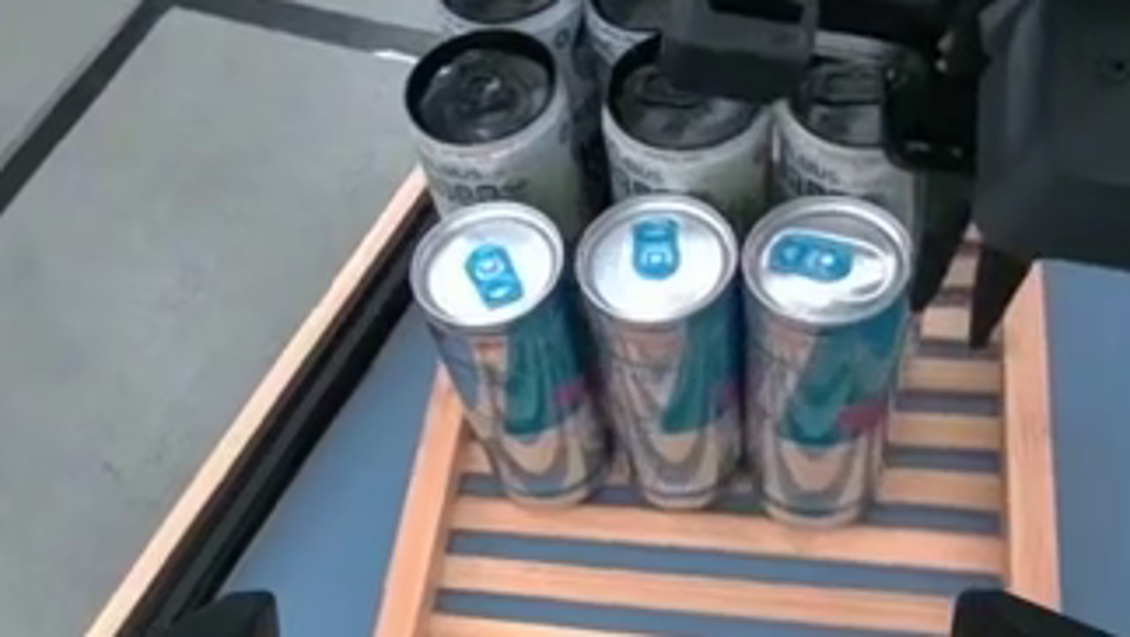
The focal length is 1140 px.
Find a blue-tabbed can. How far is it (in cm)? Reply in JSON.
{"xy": [830, 243], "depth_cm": 35.4}
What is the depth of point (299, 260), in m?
1.740
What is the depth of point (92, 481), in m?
1.615
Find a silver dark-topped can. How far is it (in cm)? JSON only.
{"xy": [488, 99], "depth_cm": 39.0}
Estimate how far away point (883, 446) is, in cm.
42.1
